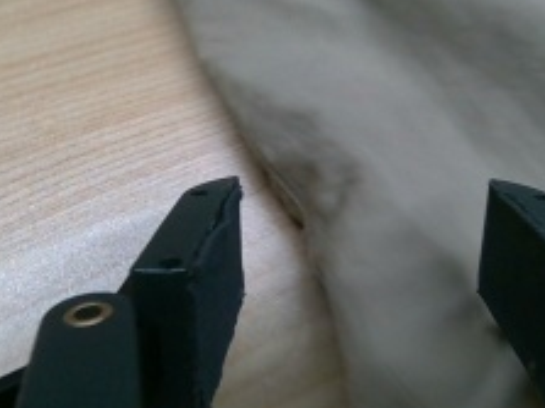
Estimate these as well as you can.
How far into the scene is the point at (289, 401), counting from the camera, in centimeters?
11.6 cm
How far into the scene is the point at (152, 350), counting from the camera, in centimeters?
7.1 cm
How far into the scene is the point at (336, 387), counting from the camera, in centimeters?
11.2 cm
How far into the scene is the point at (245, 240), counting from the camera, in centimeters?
13.2 cm
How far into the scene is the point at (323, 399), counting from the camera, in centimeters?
11.6 cm
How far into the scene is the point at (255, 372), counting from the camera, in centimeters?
11.8 cm
